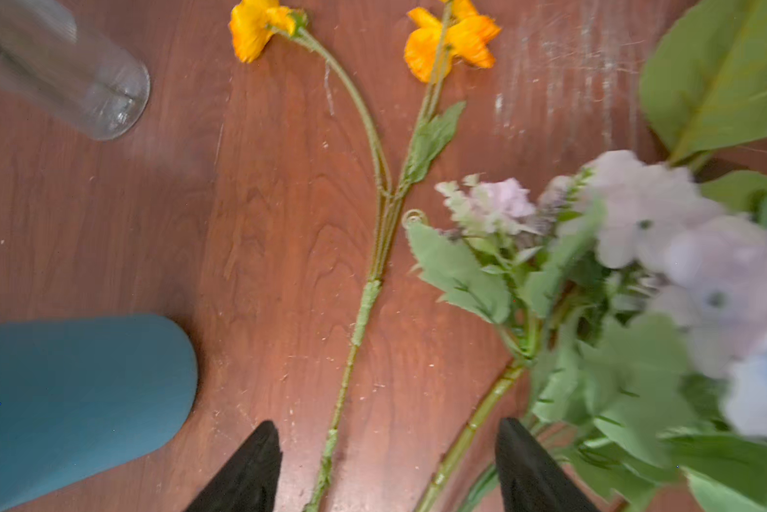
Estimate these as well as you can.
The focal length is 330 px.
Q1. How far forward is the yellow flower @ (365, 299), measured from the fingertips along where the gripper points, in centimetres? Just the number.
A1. 13.5

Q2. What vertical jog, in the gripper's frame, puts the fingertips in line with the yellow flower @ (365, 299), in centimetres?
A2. down: 4.6

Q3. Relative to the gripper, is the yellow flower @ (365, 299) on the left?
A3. yes

